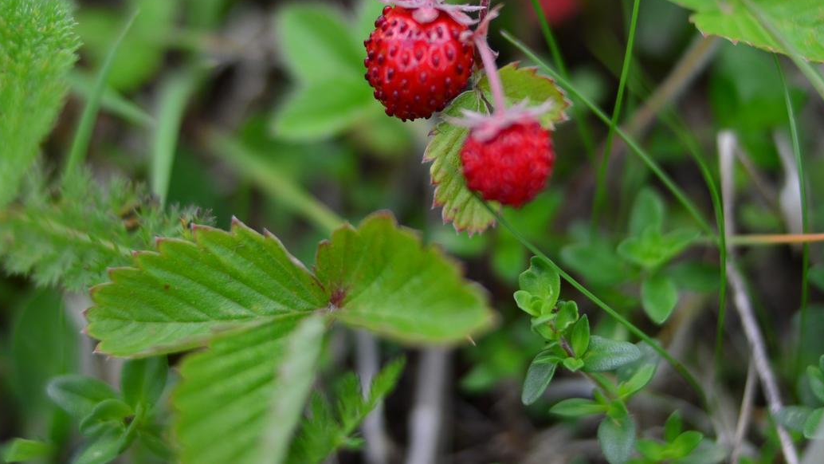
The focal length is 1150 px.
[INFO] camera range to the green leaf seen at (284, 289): 12.5 cm
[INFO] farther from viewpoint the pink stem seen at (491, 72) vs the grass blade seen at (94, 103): The grass blade
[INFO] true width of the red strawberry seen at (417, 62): 1.1 cm
